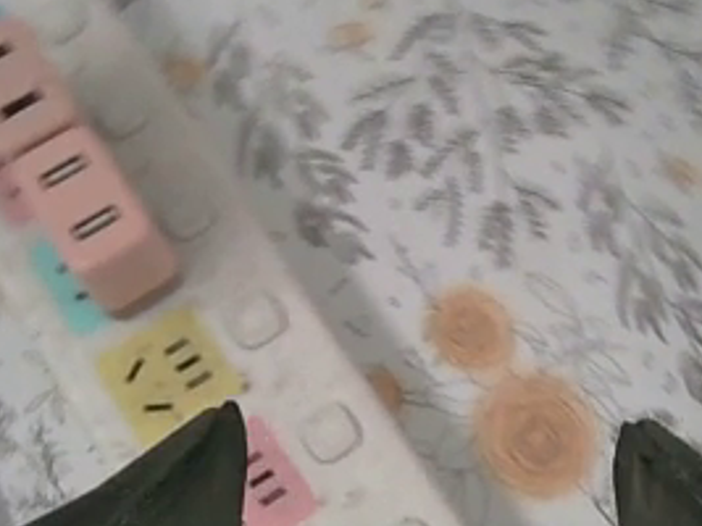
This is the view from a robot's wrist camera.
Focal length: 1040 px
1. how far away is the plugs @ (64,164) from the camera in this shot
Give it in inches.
Roughly 11.5 in.
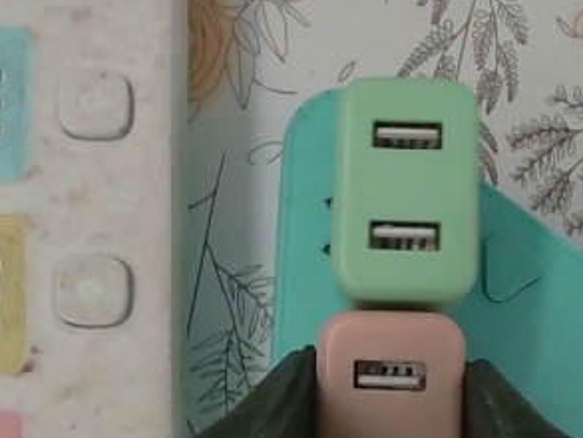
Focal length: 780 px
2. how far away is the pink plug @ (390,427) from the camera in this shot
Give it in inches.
Roughly 5.2 in.
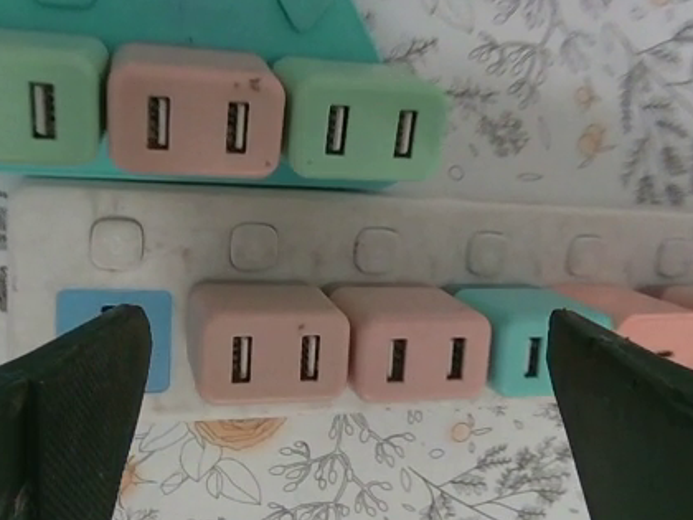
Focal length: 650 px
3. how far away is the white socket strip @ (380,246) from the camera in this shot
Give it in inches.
Roughly 8.6 in.
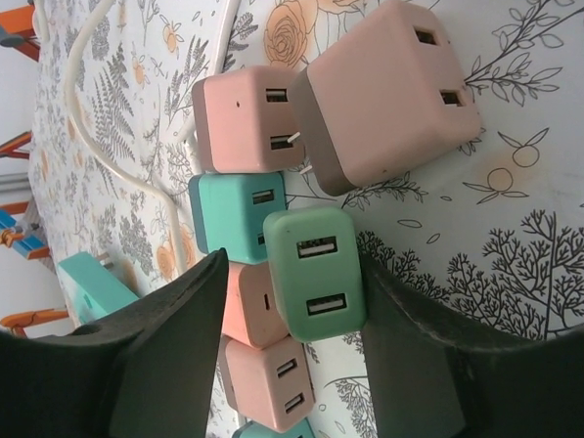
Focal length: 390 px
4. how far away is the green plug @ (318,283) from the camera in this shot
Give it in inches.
Roughly 4.8 in.
